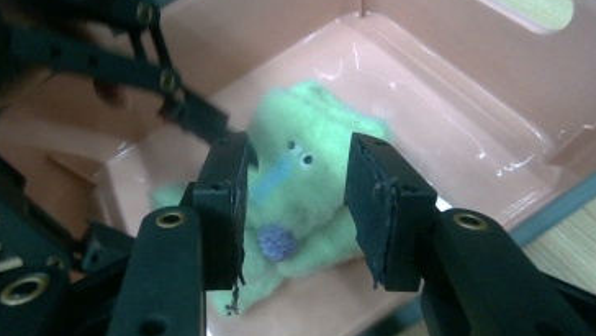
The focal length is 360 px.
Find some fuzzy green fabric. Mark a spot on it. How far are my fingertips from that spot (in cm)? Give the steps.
Where the fingertips would meet: at (291, 167), depth ≈ 11.2 cm
Fuzzy green fabric: at (298, 228), depth ≈ 15.2 cm
Ahead = object depth - fingertip depth = 15.2 - 11.2 = 4.0 cm
Right of the fingertips ≈ 0.6 cm
Down from the fingertips ≈ 2.8 cm
Distance = √(ahead² + right² + down²) = √(4.0² + 0.6² + 2.8²) = 4.9 cm
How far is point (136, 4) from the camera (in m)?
0.11
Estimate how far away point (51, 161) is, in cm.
21.7
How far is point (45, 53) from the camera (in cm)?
10.3
